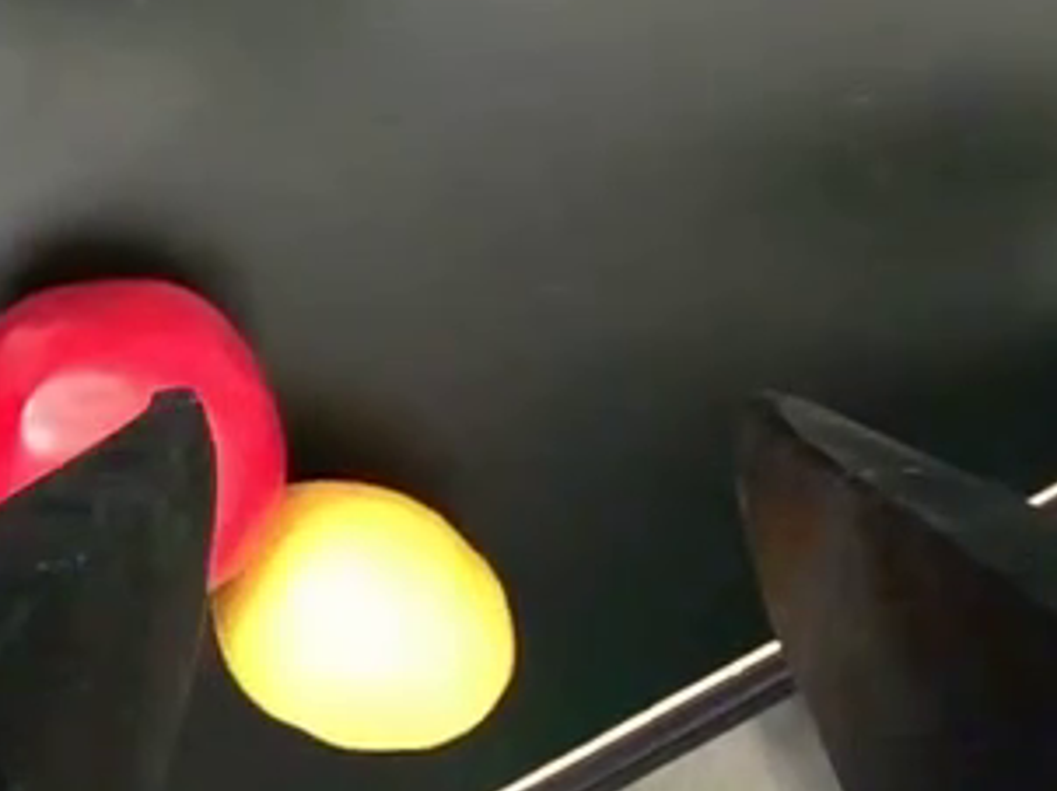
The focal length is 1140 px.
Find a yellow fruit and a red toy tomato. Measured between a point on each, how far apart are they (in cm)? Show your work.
Yellow fruit: pixel (358, 610), depth ≈ 24.6 cm
Red toy tomato: pixel (71, 358), depth ≈ 21.1 cm
Gap in the image plane ≈ 7.9 cm
Depth gap = 24.6 - 21.1 = 3.5 cm
Total distance = √(gap in the image plane² + depth gap²) = √(7.9² + 3.5²) = 8.6 cm
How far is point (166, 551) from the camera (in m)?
0.086
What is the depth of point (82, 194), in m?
0.249
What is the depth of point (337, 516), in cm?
25.2
